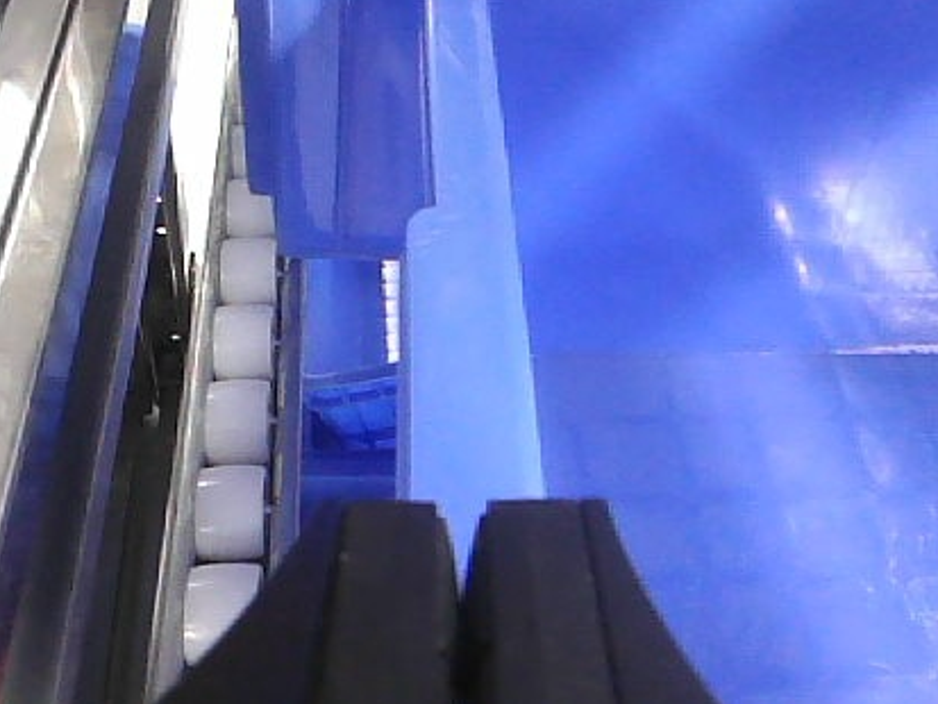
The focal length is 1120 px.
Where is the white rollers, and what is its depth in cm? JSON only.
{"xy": [230, 439], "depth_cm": 40.5}
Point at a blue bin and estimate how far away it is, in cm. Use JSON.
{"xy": [832, 325], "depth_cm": 42.1}
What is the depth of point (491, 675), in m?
0.086
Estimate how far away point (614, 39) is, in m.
0.323
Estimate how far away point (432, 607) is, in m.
0.094
